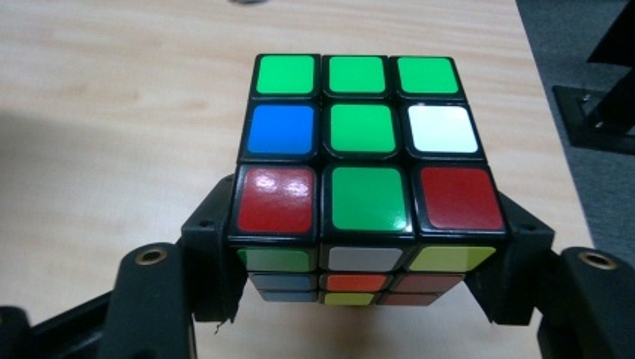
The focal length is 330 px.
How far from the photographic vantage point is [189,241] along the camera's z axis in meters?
0.06

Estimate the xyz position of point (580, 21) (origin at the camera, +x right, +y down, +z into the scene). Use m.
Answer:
(1.241, -0.743, 1.524)

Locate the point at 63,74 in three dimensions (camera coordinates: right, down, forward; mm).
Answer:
(-188, -78, 239)

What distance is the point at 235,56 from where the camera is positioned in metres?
0.25

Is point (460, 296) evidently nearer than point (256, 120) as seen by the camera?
No

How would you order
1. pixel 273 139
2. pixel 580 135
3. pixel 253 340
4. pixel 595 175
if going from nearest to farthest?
pixel 273 139
pixel 253 340
pixel 595 175
pixel 580 135

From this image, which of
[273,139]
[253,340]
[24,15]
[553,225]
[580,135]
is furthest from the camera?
[580,135]

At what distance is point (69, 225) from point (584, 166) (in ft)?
4.13

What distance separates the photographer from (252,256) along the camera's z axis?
6.3 centimetres

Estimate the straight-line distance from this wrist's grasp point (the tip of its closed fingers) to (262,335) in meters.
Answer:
0.07

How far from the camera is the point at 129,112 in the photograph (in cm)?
21.3

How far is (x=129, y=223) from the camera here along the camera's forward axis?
16.3 cm

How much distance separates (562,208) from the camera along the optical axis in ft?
0.55

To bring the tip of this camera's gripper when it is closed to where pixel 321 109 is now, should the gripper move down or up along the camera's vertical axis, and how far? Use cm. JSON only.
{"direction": "up", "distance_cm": 2.2}

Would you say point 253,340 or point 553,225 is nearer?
point 253,340

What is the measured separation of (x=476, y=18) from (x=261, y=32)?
0.19 meters

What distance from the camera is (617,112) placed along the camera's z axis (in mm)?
1022

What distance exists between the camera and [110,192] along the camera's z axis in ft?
0.57

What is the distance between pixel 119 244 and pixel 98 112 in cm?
10.6

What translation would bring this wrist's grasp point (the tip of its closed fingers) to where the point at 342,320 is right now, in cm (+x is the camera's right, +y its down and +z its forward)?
(0.2, 5.3, 2.3)

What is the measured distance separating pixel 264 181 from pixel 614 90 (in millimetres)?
1382

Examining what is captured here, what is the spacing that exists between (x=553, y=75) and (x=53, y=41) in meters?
1.55

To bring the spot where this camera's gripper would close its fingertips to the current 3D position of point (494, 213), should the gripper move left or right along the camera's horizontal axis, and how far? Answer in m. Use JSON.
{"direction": "right", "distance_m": 0.024}

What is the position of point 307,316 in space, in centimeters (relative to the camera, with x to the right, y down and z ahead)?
(-0.4, 5.8, 13.6)

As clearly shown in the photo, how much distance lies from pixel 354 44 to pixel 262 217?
236 mm

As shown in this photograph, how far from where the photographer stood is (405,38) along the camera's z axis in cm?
26.7

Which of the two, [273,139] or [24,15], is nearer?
[273,139]
